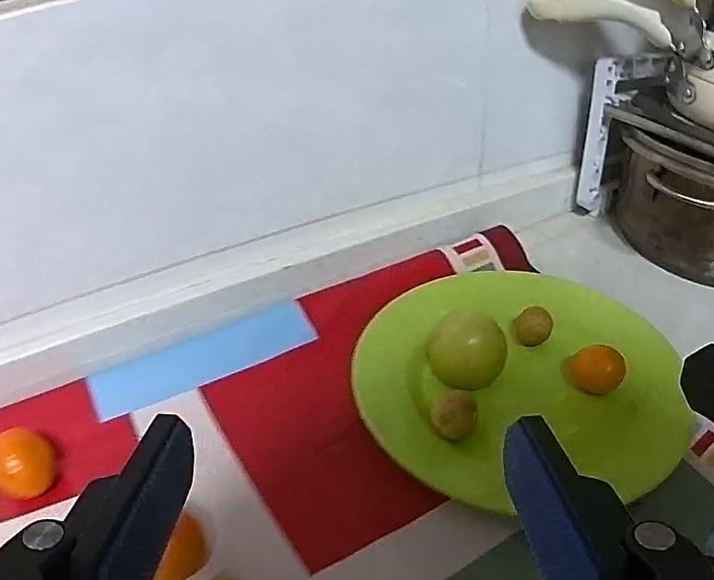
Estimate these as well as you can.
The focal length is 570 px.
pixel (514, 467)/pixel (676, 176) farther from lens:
pixel (676, 176)
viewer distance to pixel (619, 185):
51.6 centimetres
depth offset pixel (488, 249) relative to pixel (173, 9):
17.3 centimetres
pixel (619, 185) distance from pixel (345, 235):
29.1 centimetres
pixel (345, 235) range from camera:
42.6 centimetres
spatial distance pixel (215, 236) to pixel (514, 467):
30.3 centimetres
